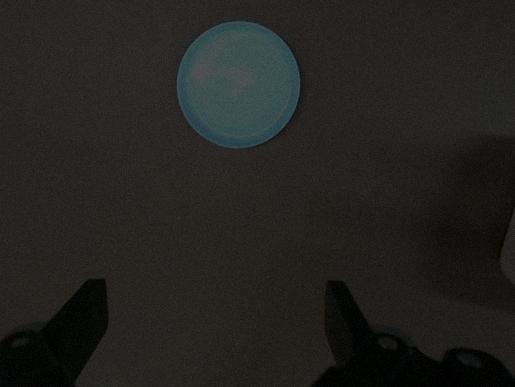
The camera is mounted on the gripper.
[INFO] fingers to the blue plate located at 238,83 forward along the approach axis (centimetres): 41.2
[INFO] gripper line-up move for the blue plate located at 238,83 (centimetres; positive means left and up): -0.9, +14.4
